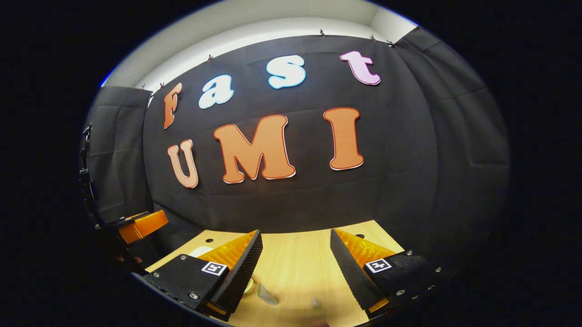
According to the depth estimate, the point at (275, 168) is 65.3 cm from the camera.
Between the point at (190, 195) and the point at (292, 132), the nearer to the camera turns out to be the point at (292, 132).
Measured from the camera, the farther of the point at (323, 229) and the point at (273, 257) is the point at (323, 229).
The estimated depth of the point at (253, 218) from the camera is 74.0 cm.
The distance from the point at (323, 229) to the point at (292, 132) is 58.3 cm.
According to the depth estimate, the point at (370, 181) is 62.9 cm from the camera.
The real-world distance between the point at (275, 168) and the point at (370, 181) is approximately 45.7 cm.
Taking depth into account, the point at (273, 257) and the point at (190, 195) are 63.9 cm apart.
